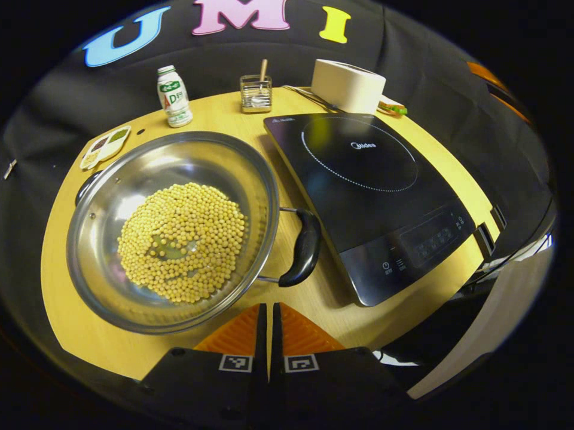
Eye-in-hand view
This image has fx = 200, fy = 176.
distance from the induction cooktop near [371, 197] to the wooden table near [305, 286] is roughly 14.3 cm
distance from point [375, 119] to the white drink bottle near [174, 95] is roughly 44.7 cm
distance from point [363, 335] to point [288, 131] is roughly 34.1 cm
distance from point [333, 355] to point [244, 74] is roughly 74.1 cm
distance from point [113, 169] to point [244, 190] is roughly 21.1 cm
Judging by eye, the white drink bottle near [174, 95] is 28.7 cm from the camera.
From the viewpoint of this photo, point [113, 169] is 18.8 cm away.
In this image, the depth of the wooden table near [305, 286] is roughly 19.8 cm.
